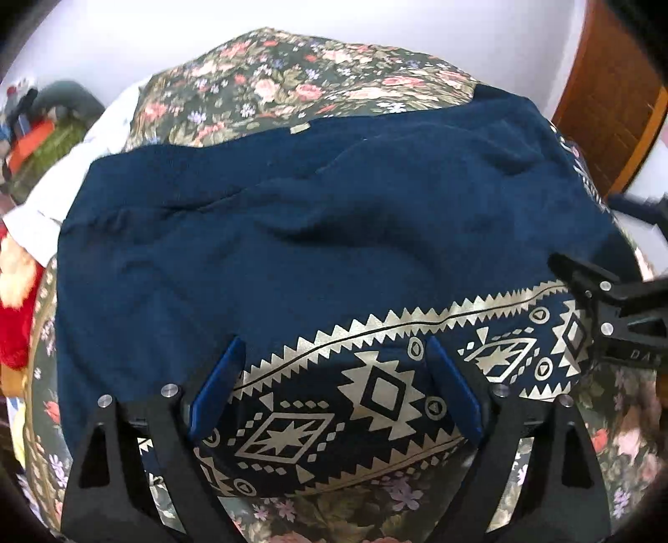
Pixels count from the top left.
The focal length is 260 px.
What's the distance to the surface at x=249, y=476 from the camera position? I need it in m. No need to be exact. approx. 0.07 metres
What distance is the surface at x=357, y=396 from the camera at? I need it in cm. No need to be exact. approx. 9 centimetres
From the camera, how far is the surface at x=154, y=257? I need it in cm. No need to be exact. approx. 12 centimetres
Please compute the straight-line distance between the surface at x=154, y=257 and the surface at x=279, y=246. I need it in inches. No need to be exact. approx. 3 inches
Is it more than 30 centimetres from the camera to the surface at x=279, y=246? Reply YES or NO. NO
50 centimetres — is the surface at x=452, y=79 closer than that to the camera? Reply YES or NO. YES
